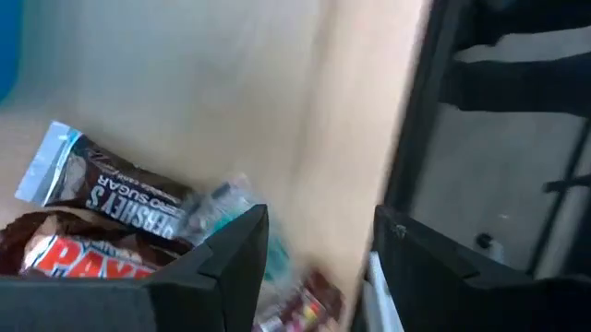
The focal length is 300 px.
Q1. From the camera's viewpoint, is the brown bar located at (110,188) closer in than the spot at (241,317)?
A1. No.

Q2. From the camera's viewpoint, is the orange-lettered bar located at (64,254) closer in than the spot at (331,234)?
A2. Yes.

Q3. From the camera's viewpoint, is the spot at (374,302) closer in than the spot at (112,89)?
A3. No.

